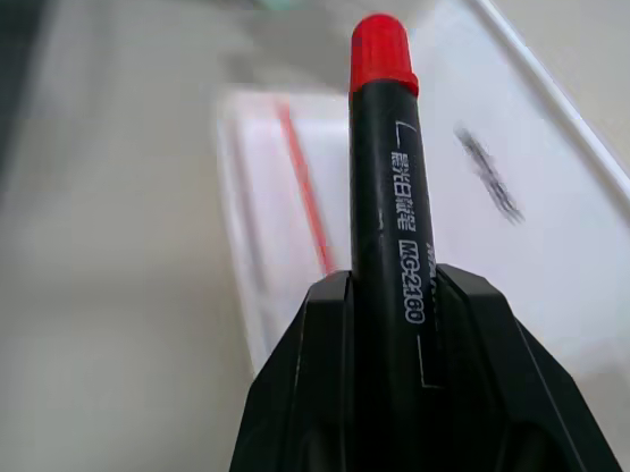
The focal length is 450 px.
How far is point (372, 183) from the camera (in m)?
0.10
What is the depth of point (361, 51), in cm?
12.0
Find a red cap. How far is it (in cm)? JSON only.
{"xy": [380, 56], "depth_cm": 11.7}
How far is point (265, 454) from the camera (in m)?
0.06
